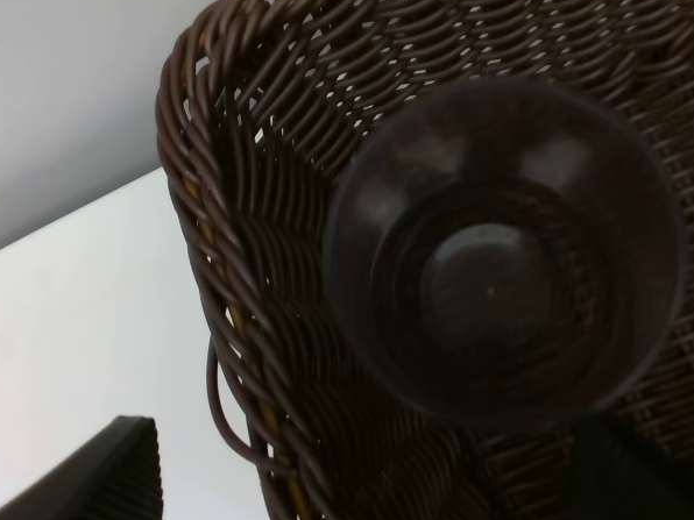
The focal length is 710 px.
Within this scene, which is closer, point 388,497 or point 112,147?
point 388,497

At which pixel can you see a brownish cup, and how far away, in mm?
(502,251), 234 mm

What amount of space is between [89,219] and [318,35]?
0.494ft

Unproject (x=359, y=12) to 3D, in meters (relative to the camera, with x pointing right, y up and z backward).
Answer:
(0.003, 0.067, -0.191)

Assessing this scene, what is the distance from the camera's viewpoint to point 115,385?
281 mm

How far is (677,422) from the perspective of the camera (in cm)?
21.8

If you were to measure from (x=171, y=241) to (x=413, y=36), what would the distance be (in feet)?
0.44

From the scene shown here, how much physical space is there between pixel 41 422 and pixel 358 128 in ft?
0.58

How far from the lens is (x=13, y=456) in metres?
0.29

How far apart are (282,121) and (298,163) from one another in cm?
1.5

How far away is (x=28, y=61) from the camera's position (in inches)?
9.65

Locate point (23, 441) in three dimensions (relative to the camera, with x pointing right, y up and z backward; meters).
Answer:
(-0.130, -0.073, -0.286)

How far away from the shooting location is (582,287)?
0.23m

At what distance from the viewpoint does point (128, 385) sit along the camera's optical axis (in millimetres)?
280

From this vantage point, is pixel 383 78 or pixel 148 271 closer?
pixel 383 78

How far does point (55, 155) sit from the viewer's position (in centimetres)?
29.3

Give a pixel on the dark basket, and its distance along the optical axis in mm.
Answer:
(247, 216), 183 mm

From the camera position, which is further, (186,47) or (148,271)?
(148,271)

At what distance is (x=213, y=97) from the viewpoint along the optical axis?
0.598ft
